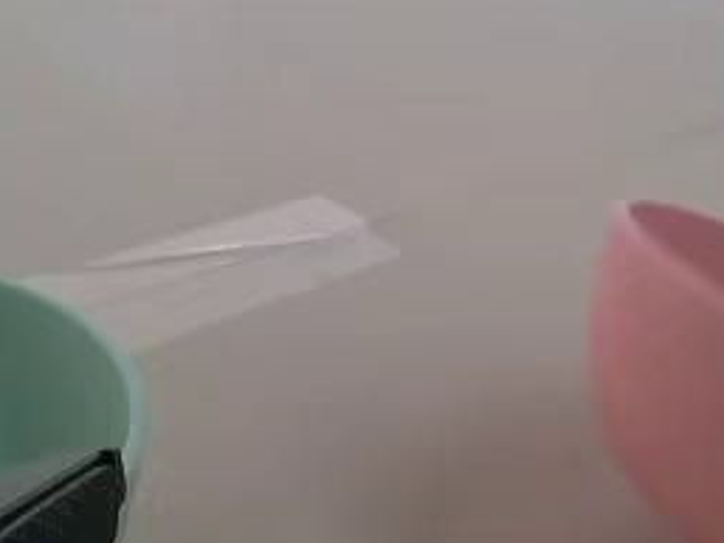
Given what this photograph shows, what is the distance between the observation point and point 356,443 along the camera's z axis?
0.30 m

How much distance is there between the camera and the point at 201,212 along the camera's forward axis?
429 millimetres

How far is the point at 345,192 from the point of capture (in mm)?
456

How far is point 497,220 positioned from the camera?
0.44m

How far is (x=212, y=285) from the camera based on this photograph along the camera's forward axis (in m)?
0.38

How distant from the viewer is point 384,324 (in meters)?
0.36

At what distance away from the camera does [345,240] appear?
41.4 centimetres
